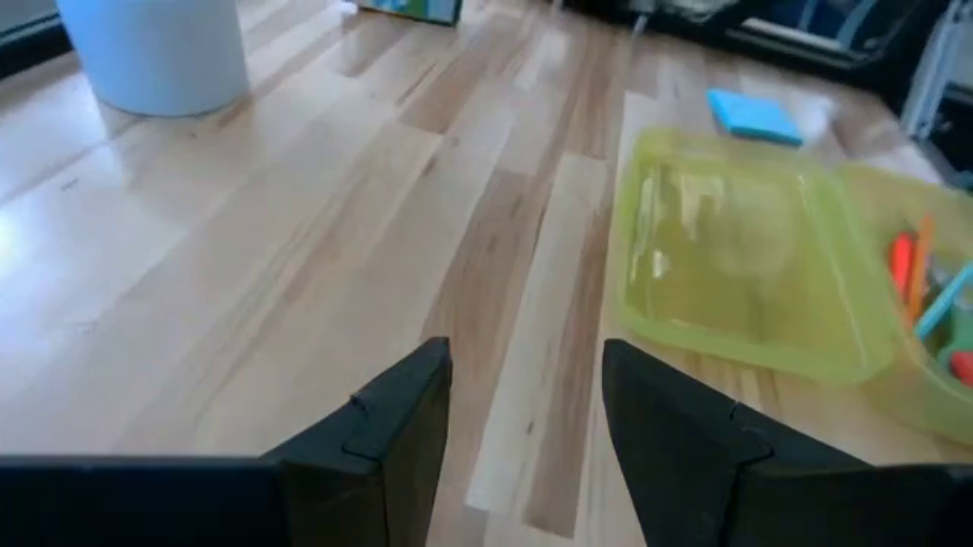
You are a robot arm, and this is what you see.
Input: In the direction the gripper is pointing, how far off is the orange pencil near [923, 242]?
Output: 0.255 metres
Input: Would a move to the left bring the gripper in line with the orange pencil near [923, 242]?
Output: no
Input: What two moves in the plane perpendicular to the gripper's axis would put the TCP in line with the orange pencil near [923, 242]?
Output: 0.312 metres right and 0.044 metres down
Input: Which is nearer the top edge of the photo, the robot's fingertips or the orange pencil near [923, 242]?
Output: the orange pencil near [923, 242]
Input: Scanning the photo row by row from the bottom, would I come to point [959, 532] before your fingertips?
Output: yes
